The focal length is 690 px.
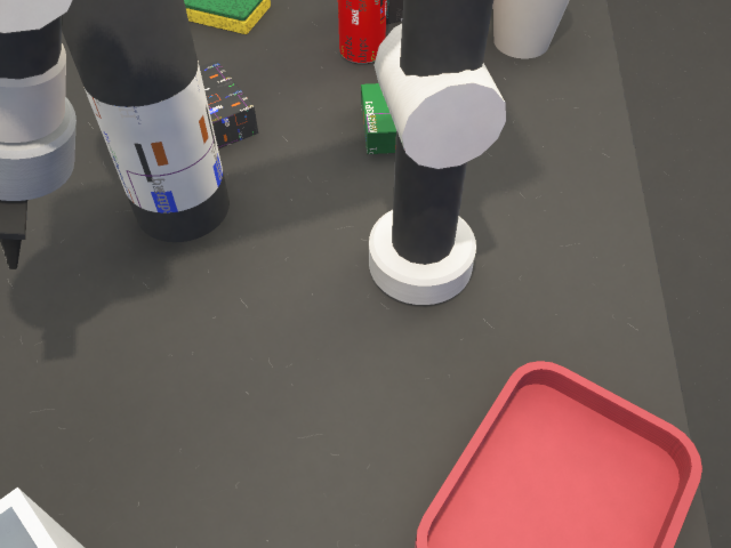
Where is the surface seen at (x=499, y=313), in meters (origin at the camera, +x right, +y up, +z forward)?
(0.113, -0.033, 0.585)

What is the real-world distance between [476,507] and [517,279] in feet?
0.69

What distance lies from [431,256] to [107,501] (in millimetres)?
303

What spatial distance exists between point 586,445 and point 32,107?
0.43 meters

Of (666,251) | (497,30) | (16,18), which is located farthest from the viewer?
(666,251)

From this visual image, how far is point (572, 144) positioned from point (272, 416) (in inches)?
16.35

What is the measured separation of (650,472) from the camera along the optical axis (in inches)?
19.59

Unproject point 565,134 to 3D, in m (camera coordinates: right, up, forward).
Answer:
(0.209, 0.146, 0.721)

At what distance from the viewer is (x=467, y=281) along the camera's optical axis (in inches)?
23.49

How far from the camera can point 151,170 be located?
56.0 centimetres

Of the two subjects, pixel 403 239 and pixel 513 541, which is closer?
pixel 513 541

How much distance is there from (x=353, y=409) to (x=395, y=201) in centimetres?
16.4

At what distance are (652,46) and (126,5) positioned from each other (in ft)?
6.30

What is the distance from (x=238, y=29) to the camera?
823mm

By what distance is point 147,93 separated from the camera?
50.2 cm

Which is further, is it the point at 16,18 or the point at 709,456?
the point at 709,456

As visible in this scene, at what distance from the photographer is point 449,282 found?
0.57 m

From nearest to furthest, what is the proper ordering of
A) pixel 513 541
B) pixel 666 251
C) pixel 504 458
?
1. pixel 513 541
2. pixel 504 458
3. pixel 666 251

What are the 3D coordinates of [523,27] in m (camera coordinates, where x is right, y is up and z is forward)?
(0.174, 0.270, 0.760)

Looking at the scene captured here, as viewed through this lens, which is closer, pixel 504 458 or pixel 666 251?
pixel 504 458

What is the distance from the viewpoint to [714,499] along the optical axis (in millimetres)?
1214

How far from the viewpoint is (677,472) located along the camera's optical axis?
0.50m

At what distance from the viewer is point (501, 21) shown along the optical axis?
771mm
